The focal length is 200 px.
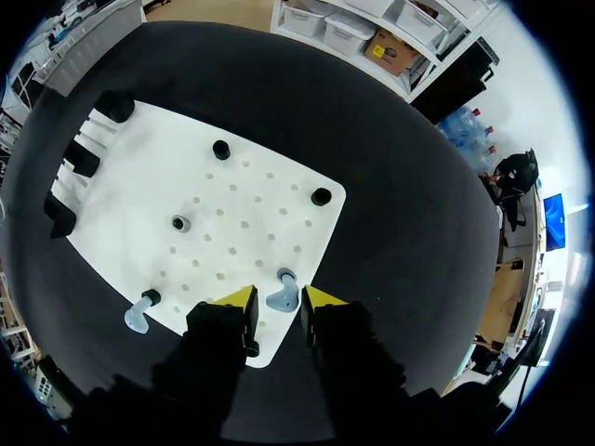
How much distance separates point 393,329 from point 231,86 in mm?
279

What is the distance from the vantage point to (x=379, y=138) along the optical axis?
16.8 centimetres

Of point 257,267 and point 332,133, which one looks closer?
point 257,267

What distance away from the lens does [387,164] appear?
0.540 ft

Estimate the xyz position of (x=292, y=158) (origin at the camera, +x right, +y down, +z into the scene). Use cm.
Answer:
(0.5, -4.6, 15.1)

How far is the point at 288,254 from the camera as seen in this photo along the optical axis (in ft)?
0.443

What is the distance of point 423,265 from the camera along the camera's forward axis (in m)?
0.157

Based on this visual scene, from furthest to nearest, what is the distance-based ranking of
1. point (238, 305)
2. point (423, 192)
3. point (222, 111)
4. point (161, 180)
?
point (423, 192), point (222, 111), point (161, 180), point (238, 305)

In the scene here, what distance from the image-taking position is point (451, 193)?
0.586 feet

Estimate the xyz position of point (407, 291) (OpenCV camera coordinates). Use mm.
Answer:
(115, 70, 151)

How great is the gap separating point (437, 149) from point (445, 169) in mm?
28

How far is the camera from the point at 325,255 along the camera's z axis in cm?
14.3

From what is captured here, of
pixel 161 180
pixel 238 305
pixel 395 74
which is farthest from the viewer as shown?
pixel 395 74

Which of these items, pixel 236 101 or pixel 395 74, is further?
pixel 395 74

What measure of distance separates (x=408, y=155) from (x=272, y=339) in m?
0.214

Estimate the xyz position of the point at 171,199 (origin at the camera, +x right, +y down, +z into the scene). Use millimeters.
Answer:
(-84, -13, 127)

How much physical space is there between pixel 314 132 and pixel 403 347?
0.231 m

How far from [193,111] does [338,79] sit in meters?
0.156

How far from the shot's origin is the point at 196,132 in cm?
13.7

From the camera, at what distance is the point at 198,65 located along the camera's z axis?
0.153 metres

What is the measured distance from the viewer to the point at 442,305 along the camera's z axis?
0.157 meters

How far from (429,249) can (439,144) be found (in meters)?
0.142

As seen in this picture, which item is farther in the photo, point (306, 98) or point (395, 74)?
point (395, 74)
